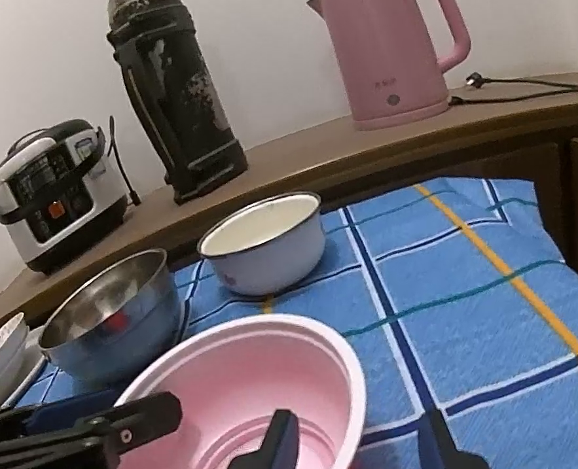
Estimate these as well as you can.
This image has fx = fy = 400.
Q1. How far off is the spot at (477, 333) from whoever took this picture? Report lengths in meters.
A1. Roughly 0.185 m.

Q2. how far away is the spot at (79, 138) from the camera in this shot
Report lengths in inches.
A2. It's roughly 21.8 in from the lens.

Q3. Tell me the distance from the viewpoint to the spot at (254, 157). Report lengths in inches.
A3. Roughly 26.3 in.

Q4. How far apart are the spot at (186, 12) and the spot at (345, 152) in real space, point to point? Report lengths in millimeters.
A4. Roughly 313 mm.

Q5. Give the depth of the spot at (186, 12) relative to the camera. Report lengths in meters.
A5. It's roughly 0.494 m from the lens.

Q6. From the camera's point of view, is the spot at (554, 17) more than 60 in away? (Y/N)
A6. N

